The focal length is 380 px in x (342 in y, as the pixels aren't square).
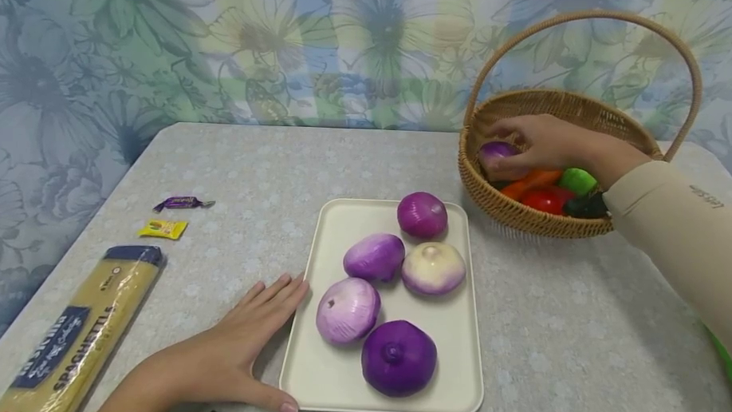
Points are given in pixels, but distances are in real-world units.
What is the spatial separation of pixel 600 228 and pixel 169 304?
52.1 centimetres

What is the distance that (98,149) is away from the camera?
0.591 metres

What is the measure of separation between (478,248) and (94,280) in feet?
1.590

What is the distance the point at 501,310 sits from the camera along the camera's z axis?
465 millimetres

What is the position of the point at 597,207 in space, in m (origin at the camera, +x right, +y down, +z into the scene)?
(0.257, 0.002, 0.409)

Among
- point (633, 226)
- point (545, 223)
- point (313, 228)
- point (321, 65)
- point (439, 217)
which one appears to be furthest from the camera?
point (321, 65)

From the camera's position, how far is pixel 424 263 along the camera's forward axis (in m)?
0.453

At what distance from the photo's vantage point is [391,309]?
18.83 inches

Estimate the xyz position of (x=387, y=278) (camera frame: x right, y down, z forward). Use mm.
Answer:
(27, 97, 465)

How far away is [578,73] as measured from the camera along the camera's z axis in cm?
55.4

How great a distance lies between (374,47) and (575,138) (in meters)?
0.317

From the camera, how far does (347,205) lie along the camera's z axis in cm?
56.9

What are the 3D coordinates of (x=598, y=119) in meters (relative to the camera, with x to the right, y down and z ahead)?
(0.356, -0.148, 0.554)

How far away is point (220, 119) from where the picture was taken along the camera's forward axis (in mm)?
721

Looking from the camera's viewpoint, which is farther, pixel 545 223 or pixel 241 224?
pixel 241 224

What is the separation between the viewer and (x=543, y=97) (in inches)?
22.71

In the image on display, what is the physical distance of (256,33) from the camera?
550mm

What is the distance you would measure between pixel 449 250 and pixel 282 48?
1.404 feet

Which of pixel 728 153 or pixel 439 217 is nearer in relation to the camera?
pixel 439 217

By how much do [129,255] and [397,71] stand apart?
18.74 inches

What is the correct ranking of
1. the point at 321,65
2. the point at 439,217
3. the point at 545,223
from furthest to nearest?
the point at 321,65
the point at 439,217
the point at 545,223

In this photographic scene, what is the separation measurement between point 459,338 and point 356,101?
0.461m
